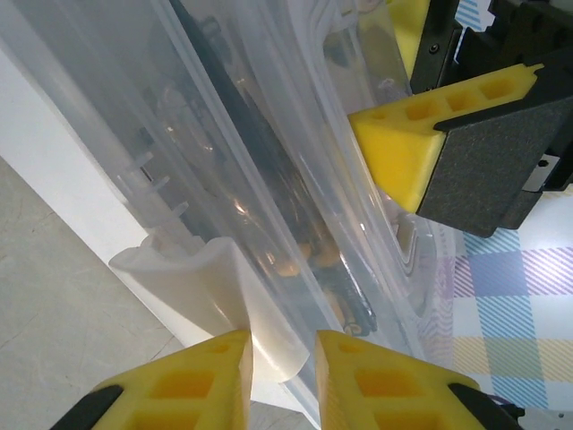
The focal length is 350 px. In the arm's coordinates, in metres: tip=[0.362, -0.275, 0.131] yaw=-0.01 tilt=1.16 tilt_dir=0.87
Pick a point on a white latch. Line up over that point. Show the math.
White latch: at (201, 282)
Where the gripper would land: (272, 349)
Gap right in the picture ≈ -0.021 m
Gap up in the picture ≈ 0.016 m
Picture right, in the arm's axes = (cos(yaw), sin(yaw)) = (cos(-0.01), sin(-0.01)) = (1.000, -0.010)
Picture up, in the arm's axes = (-sin(yaw), cos(yaw)) = (0.010, 1.000)
Move = gap right * picture right + gap up * picture up = -0.021 * (1.000, -0.010) + 0.016 * (0.010, 1.000) = (-0.021, 0.016) m
New position = tip + move = (0.362, -0.275) + (-0.021, 0.016) = (0.341, -0.259) m
Length of the move = sqrt((-0.021)^2 + 0.016^2) = 0.026 m
Already lined up (within 0.02 m)? 0.026 >= 0.02, so no
